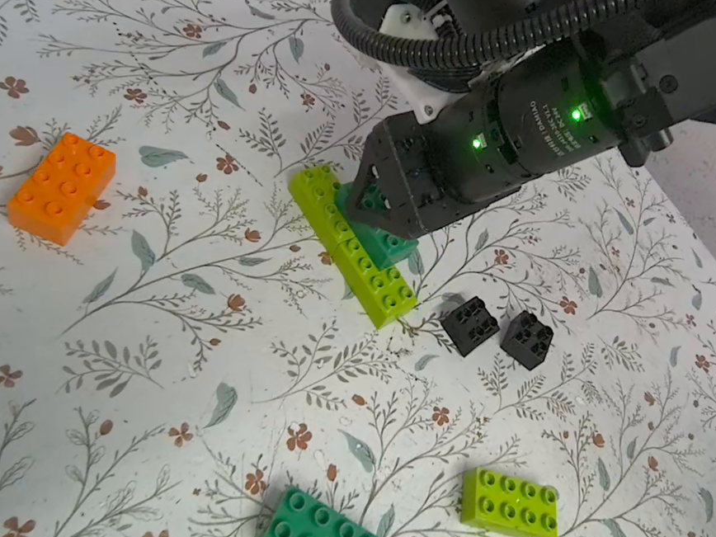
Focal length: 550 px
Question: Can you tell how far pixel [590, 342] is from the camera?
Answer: Approximately 472 millimetres.

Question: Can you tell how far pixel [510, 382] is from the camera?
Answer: Approximately 422 millimetres.

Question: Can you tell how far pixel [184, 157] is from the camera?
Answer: Approximately 426 millimetres.

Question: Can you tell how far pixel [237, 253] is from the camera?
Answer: Approximately 402 millimetres.

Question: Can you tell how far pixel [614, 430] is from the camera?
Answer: Approximately 434 millimetres.

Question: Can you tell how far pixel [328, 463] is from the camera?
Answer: Approximately 348 millimetres.

